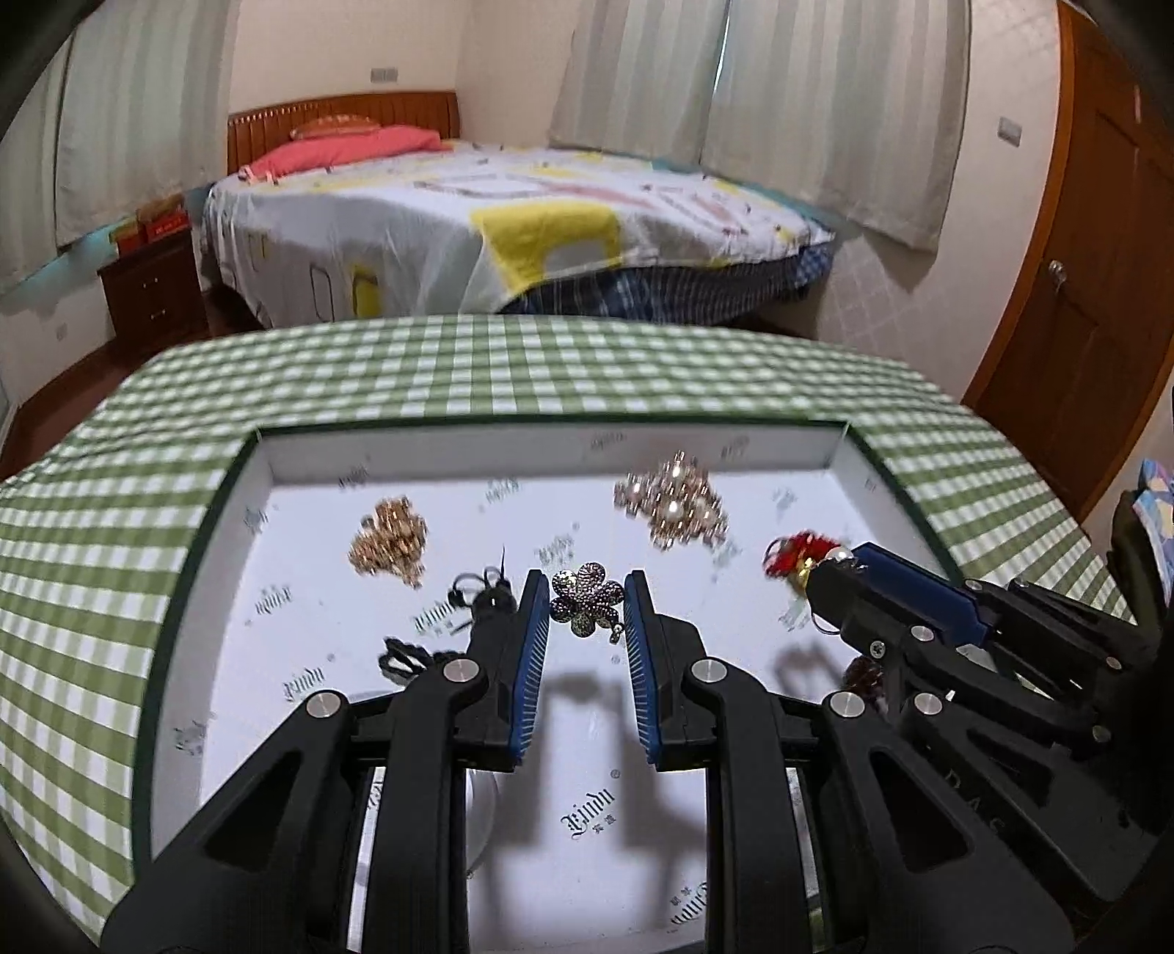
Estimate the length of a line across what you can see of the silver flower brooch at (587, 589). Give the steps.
Physical span ≈ 2.2 cm
Endpoints: (587, 563), (587, 637)
Span in the image = 637 - 563 = 74 px
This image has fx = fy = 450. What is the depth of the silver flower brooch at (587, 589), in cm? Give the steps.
Distance = focal length × physical span / span in the image = 450 × 2.2 / 74 = 13.4 cm
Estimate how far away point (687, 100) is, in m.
1.245
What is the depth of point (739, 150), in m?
1.289
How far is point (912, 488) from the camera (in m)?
0.263
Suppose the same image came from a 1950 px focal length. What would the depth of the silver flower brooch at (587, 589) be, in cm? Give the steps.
Distance = focal length × physical span / span in the image = 1950 × 2.2 / 74 = 58.0 cm
